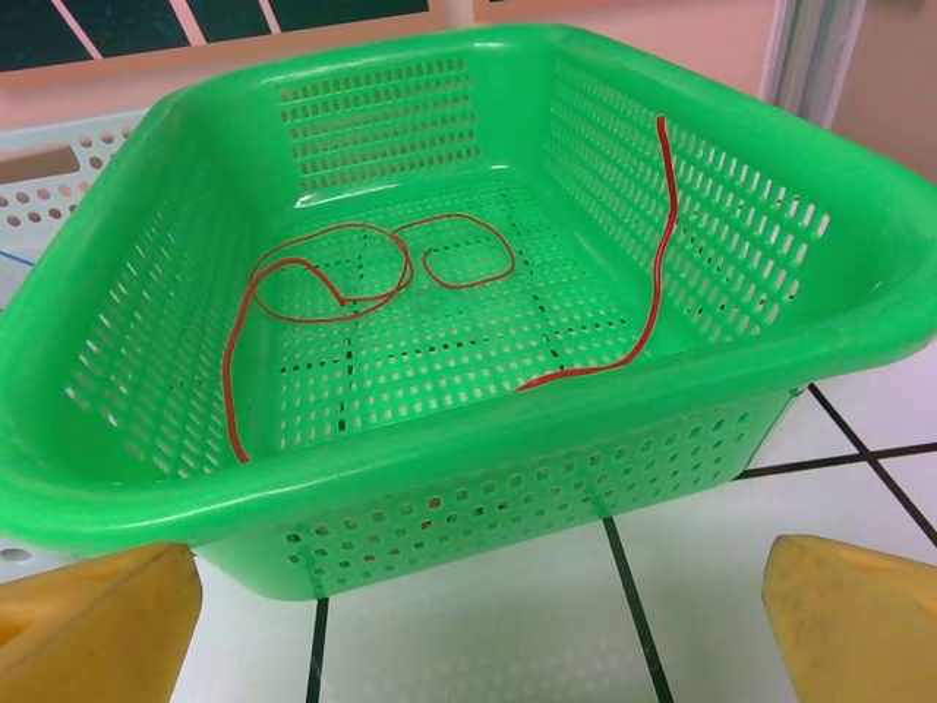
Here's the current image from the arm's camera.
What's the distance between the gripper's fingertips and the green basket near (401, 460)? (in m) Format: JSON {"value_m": 0.03}
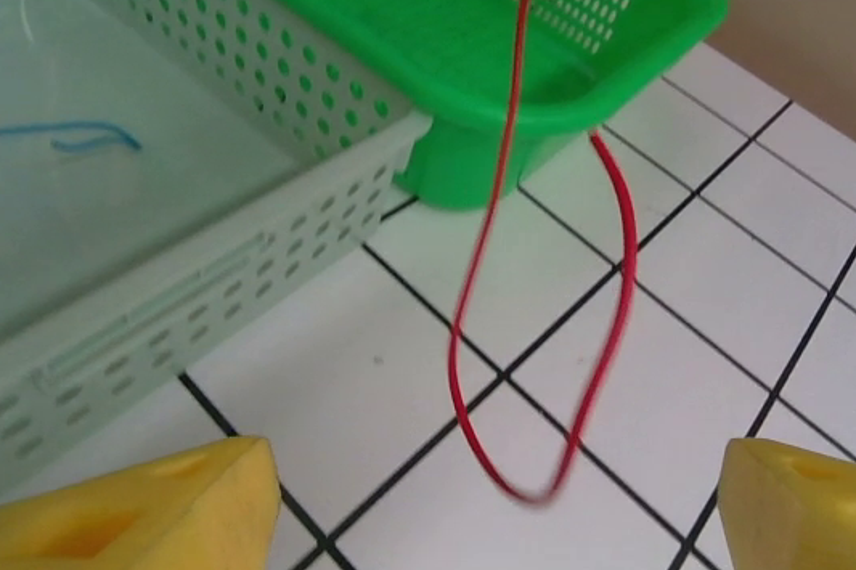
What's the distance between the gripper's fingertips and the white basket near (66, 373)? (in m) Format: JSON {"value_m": 0.15}
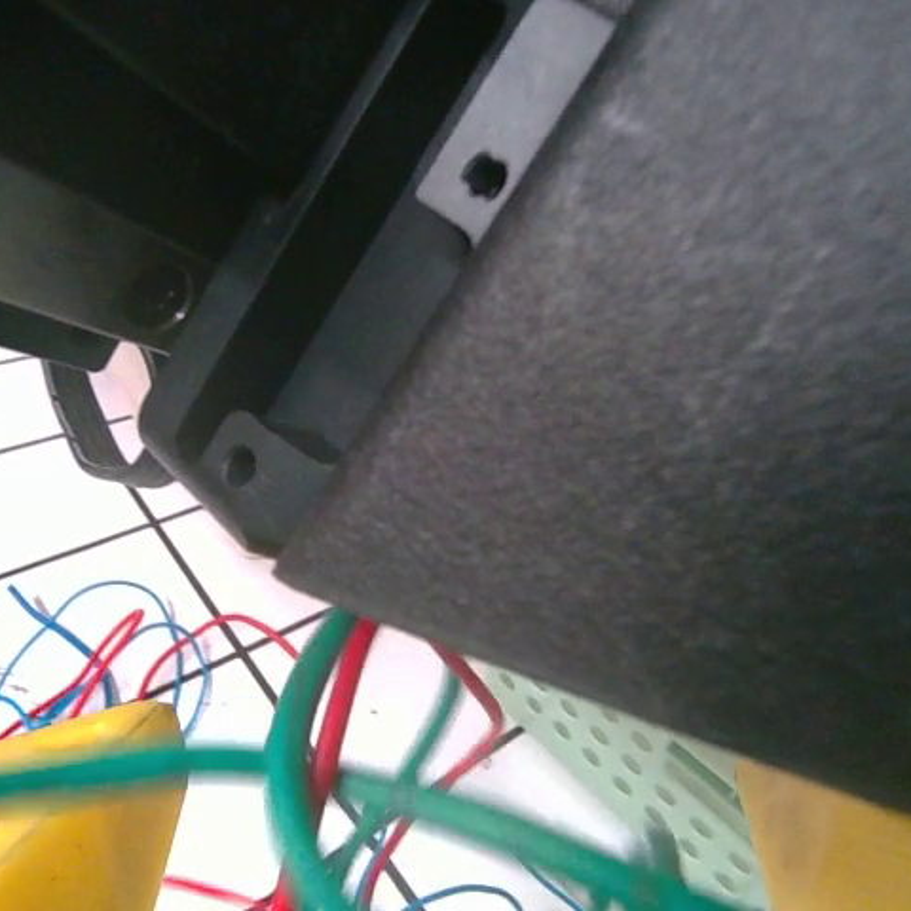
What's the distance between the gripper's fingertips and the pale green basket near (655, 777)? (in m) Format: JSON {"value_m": 0.19}
